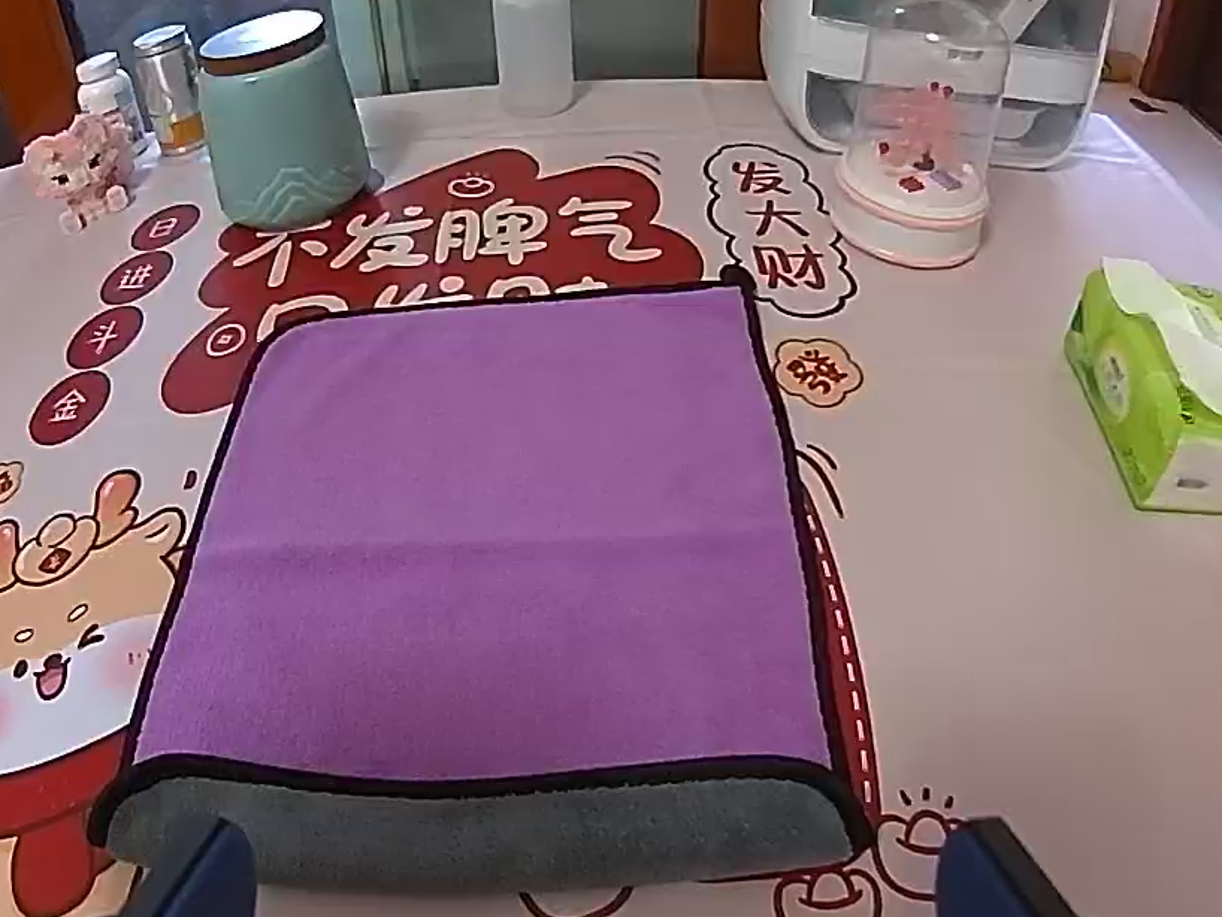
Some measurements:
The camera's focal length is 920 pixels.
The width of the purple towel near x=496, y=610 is 29cm.
